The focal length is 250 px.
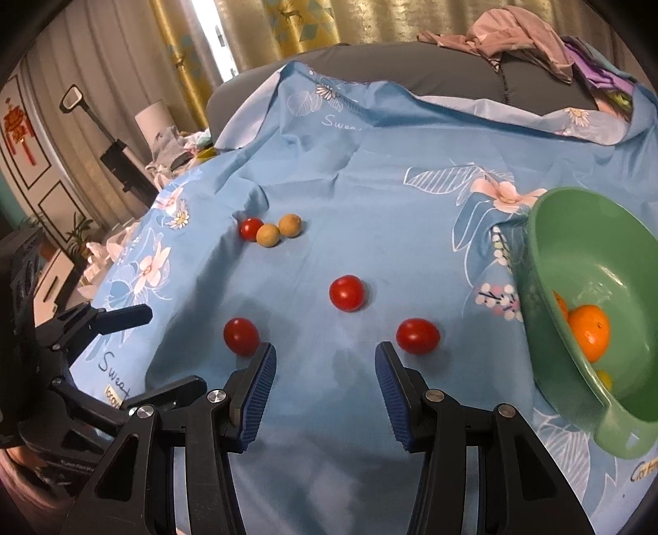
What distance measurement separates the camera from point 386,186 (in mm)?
274

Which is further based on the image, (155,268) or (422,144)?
(422,144)

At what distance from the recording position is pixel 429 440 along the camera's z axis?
6.3cm

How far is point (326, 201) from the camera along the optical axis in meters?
0.301

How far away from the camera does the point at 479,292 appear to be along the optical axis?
0.532 feet

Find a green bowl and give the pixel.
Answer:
(547, 263)

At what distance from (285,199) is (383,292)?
0.618 feet

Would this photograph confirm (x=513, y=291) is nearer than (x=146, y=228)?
Yes

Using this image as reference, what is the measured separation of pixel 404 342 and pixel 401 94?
48.5 centimetres

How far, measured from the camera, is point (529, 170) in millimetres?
265

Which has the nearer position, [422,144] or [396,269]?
[396,269]

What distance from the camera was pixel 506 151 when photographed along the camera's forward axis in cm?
30.4

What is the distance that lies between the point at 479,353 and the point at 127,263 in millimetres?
503

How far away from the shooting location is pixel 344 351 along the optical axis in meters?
0.186

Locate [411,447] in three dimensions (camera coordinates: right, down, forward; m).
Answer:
(0.026, 0.052, 0.064)

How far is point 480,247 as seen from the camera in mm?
196

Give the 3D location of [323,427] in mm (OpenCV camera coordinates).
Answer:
(-3, 93, 143)

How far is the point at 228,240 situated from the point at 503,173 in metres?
0.364
